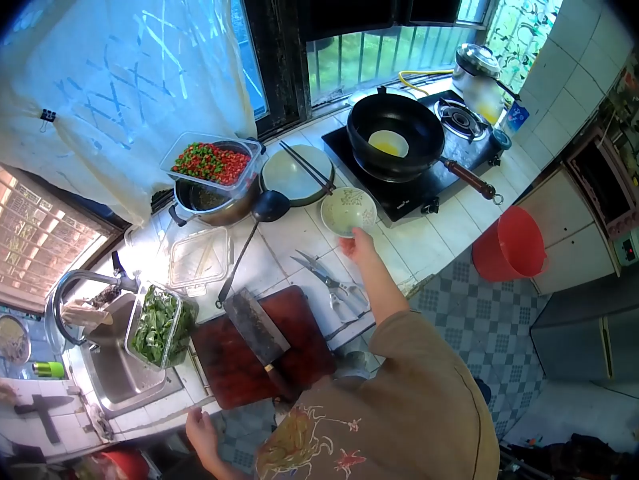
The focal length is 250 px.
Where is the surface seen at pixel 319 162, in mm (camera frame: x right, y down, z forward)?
(-1, -213, 655)

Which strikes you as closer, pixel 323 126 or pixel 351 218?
pixel 351 218

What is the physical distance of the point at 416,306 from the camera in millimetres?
1286

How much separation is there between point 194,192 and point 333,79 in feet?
2.226

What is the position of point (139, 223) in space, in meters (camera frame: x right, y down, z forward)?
(-0.515, -0.052, 0.568)

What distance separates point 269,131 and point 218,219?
13.69 inches

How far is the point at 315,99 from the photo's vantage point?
827 mm

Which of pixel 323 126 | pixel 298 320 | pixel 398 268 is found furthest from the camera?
pixel 323 126

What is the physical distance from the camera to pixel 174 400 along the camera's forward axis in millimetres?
524

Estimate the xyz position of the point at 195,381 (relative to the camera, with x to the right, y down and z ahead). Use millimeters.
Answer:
(-349, 395, 543)

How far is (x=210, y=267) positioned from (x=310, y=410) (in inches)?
19.31

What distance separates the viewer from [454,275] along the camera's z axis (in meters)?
1.327

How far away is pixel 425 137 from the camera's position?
0.615 meters

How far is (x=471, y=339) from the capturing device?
118.9cm

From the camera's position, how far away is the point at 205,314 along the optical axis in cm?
61.3

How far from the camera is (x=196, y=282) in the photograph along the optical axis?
584mm

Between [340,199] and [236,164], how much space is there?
0.299 m

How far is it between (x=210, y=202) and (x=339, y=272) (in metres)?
0.442

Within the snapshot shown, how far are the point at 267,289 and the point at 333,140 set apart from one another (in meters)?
0.505

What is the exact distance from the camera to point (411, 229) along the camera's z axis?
0.671 metres

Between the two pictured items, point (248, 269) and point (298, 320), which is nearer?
point (298, 320)

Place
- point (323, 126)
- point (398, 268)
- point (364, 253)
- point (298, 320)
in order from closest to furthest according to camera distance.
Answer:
point (364, 253)
point (298, 320)
point (398, 268)
point (323, 126)
